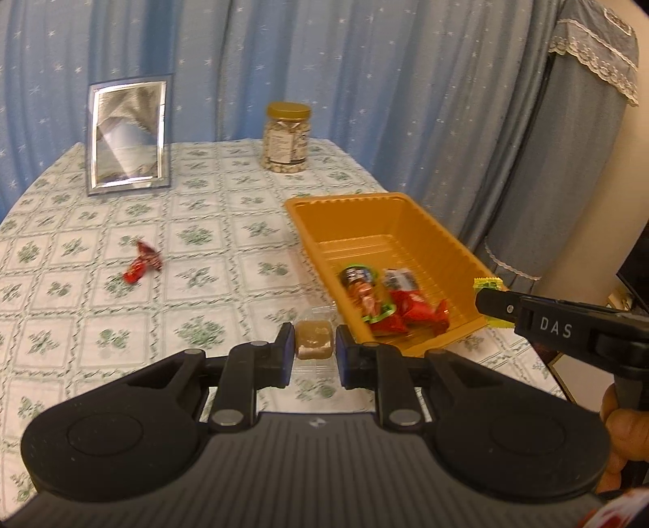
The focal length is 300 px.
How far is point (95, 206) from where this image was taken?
0.430m

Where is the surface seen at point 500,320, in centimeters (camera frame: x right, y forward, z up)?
(12.0, 16.8, -4.1)

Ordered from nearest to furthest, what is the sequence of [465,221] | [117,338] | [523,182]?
1. [117,338]
2. [523,182]
3. [465,221]

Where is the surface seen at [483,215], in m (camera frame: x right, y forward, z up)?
(0.781, 1.260, 0.191)

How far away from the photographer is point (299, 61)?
2.347 ft

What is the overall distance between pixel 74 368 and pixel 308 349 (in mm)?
270

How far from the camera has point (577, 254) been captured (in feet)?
3.588

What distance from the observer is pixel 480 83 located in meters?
0.954

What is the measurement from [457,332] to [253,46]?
814 millimetres

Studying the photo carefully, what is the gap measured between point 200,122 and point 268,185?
339mm

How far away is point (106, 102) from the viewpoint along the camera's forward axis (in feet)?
1.304

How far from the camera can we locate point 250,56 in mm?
682

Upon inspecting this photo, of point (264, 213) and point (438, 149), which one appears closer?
point (264, 213)

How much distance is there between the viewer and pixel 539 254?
42.56 inches

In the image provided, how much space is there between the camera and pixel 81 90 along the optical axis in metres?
0.527

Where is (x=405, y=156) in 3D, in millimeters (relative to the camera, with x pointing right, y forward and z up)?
(307, 974, 345)

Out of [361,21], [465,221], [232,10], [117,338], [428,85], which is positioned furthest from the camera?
[465,221]

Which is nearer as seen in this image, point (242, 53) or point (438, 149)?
point (242, 53)

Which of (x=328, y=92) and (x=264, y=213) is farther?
(x=328, y=92)

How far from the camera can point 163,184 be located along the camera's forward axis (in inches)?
19.20

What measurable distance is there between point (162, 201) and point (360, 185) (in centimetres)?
38.5

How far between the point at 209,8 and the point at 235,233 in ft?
1.889

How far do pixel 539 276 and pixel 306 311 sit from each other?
136.4 centimetres
